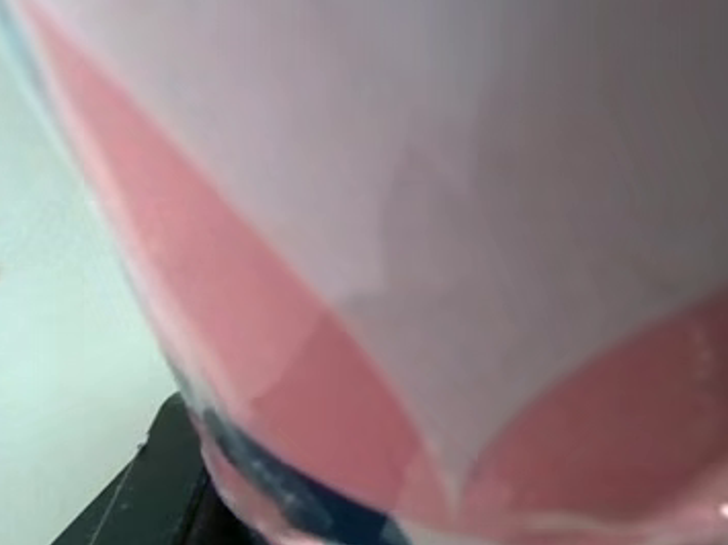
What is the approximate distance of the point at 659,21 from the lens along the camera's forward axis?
1.96 inches

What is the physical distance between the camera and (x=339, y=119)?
0.179ft

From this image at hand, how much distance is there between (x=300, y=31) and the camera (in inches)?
2.16

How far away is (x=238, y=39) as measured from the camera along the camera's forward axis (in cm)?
5.7

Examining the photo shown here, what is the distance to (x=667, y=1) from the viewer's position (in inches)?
1.96

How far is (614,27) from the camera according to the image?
50 mm

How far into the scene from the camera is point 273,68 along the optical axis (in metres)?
0.056

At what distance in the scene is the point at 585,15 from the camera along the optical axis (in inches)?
1.95

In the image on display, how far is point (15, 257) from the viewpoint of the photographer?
0.437ft
